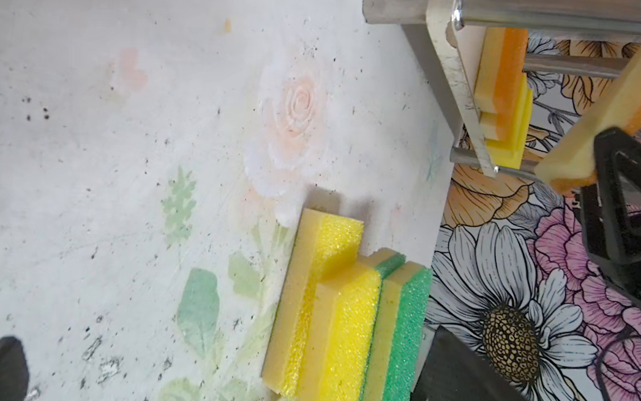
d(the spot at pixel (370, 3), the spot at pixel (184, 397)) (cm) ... 27.1
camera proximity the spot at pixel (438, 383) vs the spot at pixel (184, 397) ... spot at pixel (438, 383)
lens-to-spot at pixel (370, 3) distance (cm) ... 30.6
